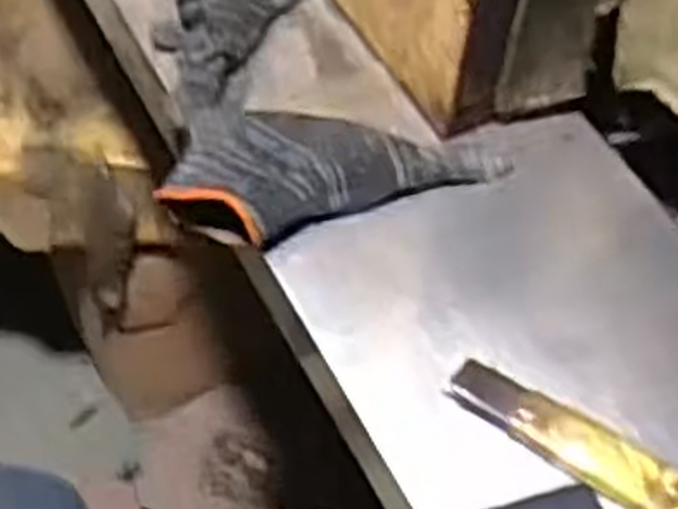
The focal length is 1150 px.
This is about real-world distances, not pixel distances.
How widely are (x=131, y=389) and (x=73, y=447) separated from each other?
0.139 meters

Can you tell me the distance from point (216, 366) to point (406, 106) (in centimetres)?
58.1

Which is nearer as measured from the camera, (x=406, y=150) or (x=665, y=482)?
(x=665, y=482)

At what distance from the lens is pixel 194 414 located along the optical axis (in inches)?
53.30

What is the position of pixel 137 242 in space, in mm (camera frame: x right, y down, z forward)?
(-185, -11, 1040)

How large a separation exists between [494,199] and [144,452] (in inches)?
30.11

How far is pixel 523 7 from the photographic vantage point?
0.598 meters

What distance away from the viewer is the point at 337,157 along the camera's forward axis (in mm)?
633

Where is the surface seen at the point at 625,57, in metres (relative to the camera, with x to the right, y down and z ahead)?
(0.153, -0.106, 0.652)

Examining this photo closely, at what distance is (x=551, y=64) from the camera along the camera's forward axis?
2.136 feet

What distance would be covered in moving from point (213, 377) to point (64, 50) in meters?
0.377

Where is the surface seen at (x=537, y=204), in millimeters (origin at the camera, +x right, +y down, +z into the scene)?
(108, -27, 654)

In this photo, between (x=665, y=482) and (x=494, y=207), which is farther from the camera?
(x=494, y=207)

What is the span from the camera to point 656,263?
0.634 meters

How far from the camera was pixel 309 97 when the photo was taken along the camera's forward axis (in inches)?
27.39

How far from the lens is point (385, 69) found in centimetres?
69.4

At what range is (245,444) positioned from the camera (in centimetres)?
127.2

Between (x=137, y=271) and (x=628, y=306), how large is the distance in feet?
1.853

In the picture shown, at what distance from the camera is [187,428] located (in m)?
1.333

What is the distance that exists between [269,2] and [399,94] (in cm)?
10.5
